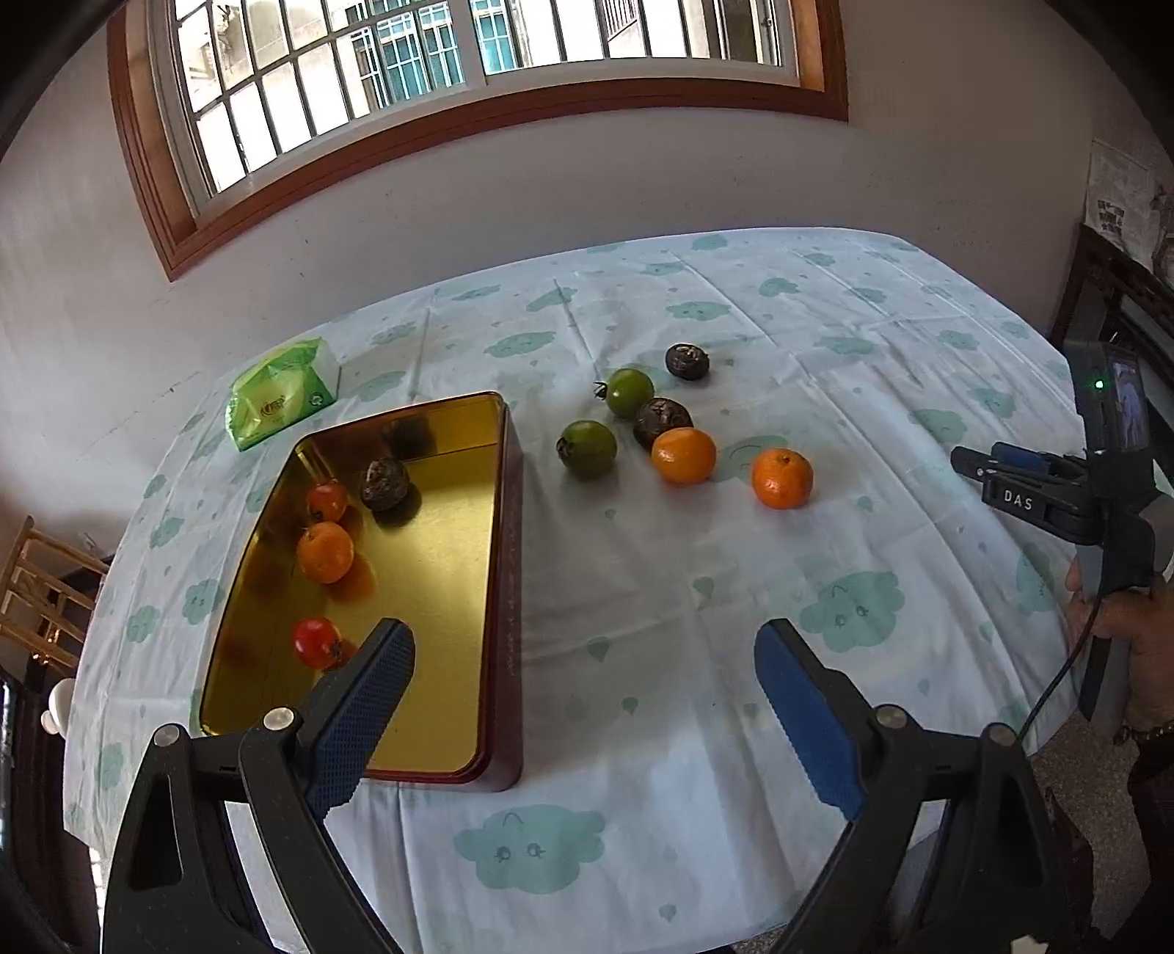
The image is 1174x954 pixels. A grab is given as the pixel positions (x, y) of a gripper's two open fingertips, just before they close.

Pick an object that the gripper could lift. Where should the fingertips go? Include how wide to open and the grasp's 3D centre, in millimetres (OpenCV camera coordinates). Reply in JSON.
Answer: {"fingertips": [[638, 479], [728, 458]], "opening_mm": 61, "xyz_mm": [63, -19, 279]}

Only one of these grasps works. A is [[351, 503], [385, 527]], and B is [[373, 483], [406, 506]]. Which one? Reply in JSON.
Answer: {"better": "B", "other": "slips"}

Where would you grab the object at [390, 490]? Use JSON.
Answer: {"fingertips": [[346, 500], [437, 478]]}

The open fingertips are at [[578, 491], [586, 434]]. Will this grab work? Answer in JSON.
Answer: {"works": true}

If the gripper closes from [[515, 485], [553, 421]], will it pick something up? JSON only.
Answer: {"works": false, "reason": "misses"}

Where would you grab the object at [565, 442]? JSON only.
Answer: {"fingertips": [[547, 462], [633, 456]]}

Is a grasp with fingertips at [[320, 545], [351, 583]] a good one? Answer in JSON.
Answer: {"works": true}

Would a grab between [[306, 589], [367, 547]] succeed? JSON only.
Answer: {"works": true}

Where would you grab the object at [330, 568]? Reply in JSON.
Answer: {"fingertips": [[301, 589], [369, 537]]}

